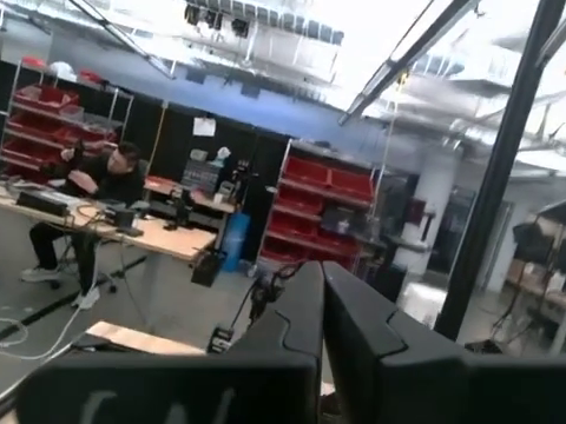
1. Depth-wise, which is further back, point 103,17 or point 113,230? Answer in JSON.
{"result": "point 103,17"}
2. Depth-wise, which is further back, point 176,105 or point 7,328? Answer in JSON.
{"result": "point 176,105"}
3. Depth-wise, which is further back, point 20,358 or point 307,100? Answer in JSON.
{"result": "point 307,100"}
4. 9.1 metres: is point 405,247 farther than that from the camera? Answer in JSON.
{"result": false}
5. Between point 20,358 and point 7,328, what's the distance? In meters, please. Answer in JSON.
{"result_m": 0.37}
6. What distance separates point 307,100 from point 176,105? In meters, please. Answer in JSON.
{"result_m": 1.74}
